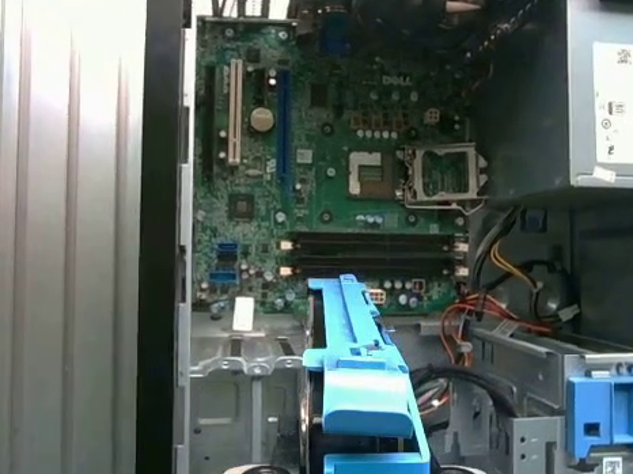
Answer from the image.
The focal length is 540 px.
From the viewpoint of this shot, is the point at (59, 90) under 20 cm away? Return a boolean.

false

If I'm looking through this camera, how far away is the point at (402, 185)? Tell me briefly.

The depth is 46.5 cm.

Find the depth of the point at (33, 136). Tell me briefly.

Somewhere near 44.2 cm.

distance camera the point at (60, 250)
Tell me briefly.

It's 44.2 cm away.

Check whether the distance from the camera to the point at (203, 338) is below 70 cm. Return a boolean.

true

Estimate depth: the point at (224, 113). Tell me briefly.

I'd say 44.5 cm.

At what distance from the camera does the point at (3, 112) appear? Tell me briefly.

About 44.0 cm.

